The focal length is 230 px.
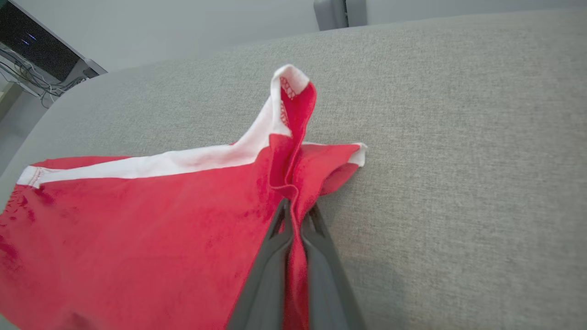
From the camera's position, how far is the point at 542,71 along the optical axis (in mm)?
138

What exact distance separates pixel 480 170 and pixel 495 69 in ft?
0.27

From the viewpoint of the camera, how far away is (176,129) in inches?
9.09

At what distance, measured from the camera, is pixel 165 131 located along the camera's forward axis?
9.30 inches

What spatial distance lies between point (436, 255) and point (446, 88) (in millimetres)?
115

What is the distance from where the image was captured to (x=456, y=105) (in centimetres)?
14.6

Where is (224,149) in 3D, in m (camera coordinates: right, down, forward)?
(-0.052, -0.025, 0.169)

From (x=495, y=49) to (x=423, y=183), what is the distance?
0.410 feet

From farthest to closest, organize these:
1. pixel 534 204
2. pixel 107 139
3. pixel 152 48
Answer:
pixel 152 48 > pixel 107 139 > pixel 534 204

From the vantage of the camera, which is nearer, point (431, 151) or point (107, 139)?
point (431, 151)

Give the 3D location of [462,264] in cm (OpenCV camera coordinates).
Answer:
(8.2, 3.9, 10.8)

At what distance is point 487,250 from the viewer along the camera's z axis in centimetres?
10.7

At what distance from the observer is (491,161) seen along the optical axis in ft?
0.41

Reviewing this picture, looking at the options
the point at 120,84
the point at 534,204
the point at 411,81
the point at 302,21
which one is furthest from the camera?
the point at 302,21

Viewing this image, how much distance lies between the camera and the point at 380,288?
0.11 m

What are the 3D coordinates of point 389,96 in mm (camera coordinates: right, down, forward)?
(70, -64, 166)

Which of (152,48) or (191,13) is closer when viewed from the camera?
(191,13)

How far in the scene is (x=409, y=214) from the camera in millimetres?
125

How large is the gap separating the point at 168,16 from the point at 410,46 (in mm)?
723

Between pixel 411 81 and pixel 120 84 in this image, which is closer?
pixel 411 81

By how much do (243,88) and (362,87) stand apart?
11.8cm

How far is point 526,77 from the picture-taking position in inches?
5.49

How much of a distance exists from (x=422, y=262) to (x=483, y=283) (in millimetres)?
26
